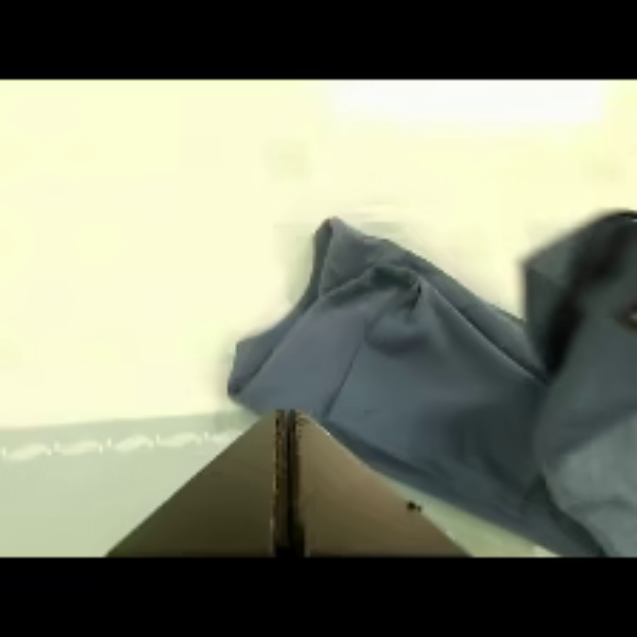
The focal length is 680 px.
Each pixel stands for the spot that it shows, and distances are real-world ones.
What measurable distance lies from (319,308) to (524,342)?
16.8cm

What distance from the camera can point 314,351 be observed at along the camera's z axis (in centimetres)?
51.6

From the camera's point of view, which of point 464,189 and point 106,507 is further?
point 464,189

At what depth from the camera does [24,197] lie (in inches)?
20.25

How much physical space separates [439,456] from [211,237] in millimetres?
244

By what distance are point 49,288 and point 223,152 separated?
17.7cm

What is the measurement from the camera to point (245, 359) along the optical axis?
512 mm

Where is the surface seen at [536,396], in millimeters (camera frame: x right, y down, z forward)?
(180, 51, 515)

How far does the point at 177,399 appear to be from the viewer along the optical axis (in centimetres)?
50.2

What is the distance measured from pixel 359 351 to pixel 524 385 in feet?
0.419

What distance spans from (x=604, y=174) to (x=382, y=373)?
30.6 centimetres

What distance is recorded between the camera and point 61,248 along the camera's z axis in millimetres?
511

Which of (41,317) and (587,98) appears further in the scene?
(587,98)

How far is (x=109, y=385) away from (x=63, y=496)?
8.2 cm

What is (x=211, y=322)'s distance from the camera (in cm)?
52.2

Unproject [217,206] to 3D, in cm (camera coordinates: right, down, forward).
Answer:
(-6.4, -9.9, 54.7)

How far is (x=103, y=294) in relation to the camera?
1.672 ft

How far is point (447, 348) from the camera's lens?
0.532 m

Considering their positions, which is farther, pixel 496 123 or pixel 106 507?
pixel 496 123

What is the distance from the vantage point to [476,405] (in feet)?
1.715

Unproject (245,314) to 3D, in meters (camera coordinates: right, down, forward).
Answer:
(-0.039, -0.012, 0.530)
